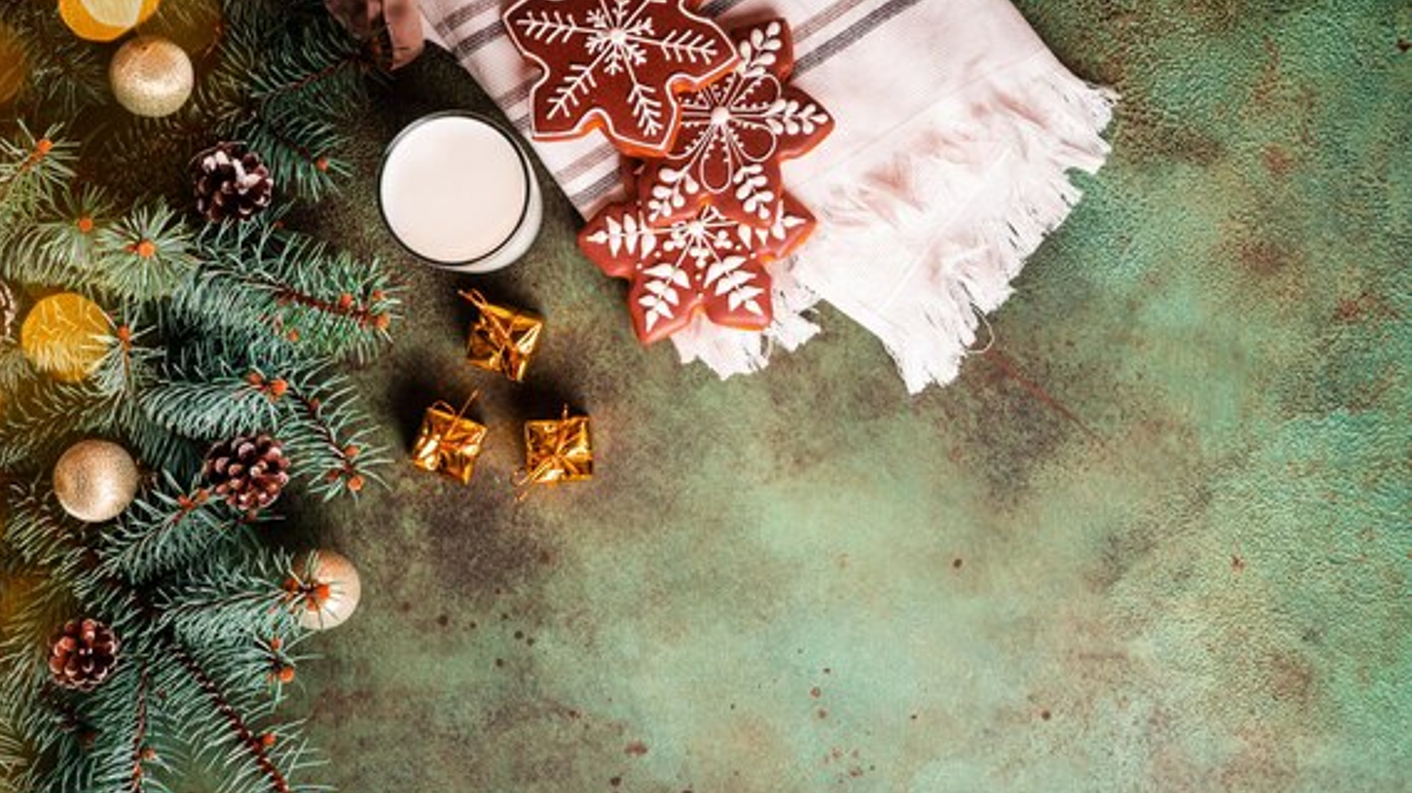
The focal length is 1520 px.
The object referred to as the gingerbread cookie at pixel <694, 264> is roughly 97mm long.
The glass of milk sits 659mm from the camera.
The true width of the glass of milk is 75mm.
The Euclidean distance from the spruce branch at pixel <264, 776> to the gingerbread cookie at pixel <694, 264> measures 289mm.
